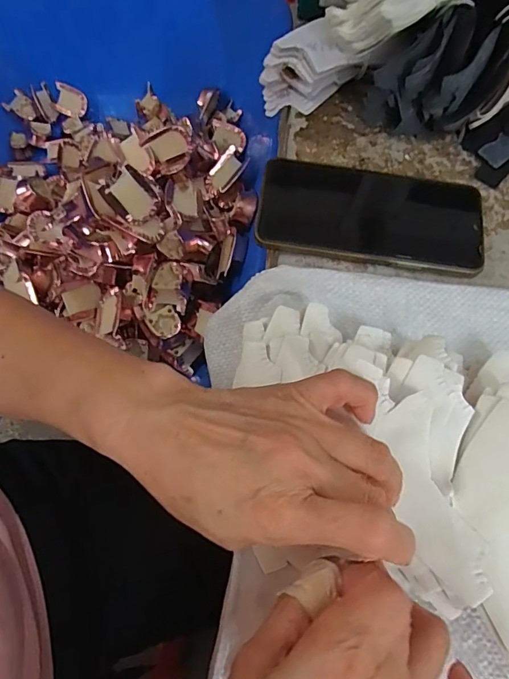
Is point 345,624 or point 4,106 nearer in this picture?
point 345,624

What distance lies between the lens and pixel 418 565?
9.03 inches

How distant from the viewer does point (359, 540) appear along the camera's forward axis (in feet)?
0.56

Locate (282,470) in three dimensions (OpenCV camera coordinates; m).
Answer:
(0.011, 0.054, 0.182)

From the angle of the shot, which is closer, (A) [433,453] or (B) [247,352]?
(A) [433,453]

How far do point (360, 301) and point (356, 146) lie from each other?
0.473 ft

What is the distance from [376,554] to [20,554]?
26.0cm

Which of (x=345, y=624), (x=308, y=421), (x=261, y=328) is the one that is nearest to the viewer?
(x=345, y=624)

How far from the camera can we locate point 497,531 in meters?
0.22

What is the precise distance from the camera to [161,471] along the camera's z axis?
198 millimetres

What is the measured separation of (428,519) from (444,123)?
297mm

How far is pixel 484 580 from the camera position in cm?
21.7

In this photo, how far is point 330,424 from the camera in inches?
8.08

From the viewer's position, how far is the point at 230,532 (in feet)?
0.60

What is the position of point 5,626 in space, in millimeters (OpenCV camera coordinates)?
(-144, 166, 256)

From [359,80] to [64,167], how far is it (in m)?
0.42

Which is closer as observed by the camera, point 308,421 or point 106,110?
point 308,421

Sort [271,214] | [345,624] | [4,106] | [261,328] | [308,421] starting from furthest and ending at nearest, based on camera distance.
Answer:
[4,106]
[271,214]
[261,328]
[308,421]
[345,624]

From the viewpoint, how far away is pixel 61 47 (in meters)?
0.74

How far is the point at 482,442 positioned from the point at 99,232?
372mm

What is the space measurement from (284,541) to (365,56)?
1.218 feet

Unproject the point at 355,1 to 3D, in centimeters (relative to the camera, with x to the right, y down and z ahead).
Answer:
(7.7, -25.7, 33.8)

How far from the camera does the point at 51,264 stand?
0.51 meters
